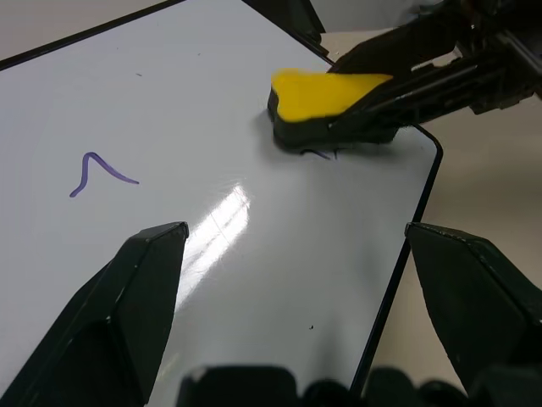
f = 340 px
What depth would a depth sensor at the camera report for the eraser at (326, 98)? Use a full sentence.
Seen from the camera, the eraser at (326, 98) lies at a depth of 16.5 cm.

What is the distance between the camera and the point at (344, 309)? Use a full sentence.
The z-distance from the camera to the point at (344, 309) is 14.6 cm.

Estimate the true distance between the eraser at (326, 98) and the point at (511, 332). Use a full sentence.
The distance from the eraser at (326, 98) to the point at (511, 332) is 12.9 cm.

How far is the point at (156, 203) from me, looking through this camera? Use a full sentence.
The depth at the point at (156, 203) is 14.3 cm.

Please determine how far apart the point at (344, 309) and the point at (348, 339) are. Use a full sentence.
The vector from the point at (344, 309) to the point at (348, 339) has a length of 1.2 cm.

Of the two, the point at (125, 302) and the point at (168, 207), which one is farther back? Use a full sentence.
Given the point at (125, 302) and the point at (168, 207), the farther one from the lens is the point at (168, 207).

